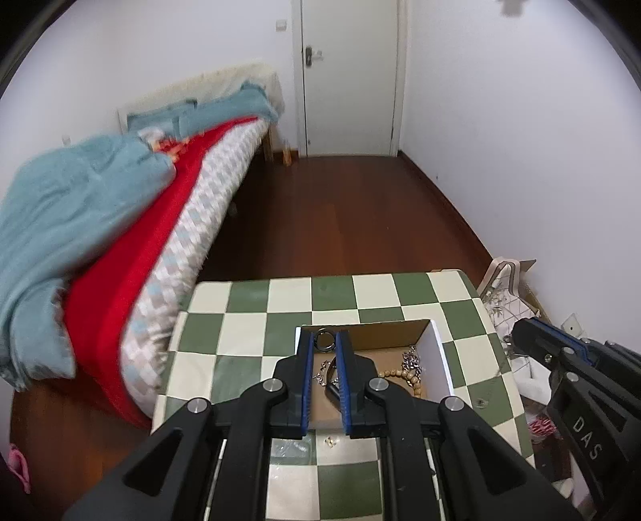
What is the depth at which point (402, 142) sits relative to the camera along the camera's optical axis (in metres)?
2.02

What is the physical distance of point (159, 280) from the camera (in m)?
0.44

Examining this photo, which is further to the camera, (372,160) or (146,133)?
(372,160)

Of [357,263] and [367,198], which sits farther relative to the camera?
[367,198]

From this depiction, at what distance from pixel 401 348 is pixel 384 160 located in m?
2.14

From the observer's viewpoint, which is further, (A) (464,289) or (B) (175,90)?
(B) (175,90)

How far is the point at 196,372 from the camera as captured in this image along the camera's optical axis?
1.061 ft

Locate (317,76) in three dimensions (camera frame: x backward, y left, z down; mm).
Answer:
(-1569, 51, -1628)

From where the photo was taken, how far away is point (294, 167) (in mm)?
1949

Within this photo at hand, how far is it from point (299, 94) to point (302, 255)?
1.52 meters

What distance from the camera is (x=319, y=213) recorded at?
4.691 ft

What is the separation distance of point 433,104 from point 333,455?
1.94 m

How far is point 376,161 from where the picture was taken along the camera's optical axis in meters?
2.06

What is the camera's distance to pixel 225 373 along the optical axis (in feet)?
1.07

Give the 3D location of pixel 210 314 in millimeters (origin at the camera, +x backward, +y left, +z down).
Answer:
(-402, 201, 75)

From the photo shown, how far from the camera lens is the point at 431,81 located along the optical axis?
1229 mm

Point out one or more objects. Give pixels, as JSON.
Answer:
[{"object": "small dark ring", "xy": [325, 340]}]

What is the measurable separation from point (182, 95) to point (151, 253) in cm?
195.5
